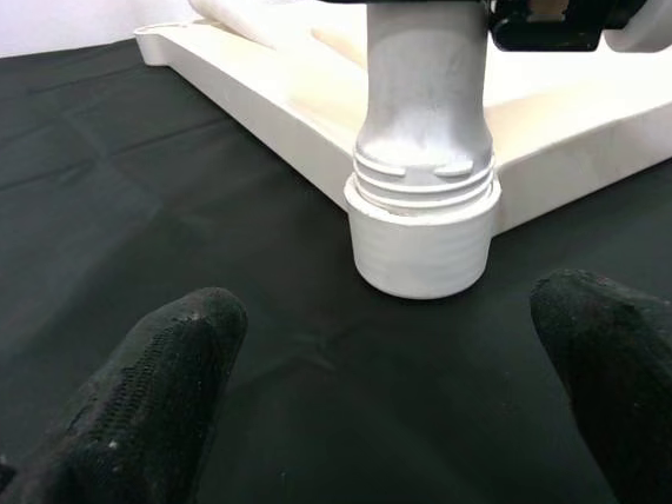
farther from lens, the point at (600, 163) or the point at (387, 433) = The point at (600, 163)
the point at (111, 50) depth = 613mm
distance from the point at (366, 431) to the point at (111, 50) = 640mm
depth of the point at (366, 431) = 138mm
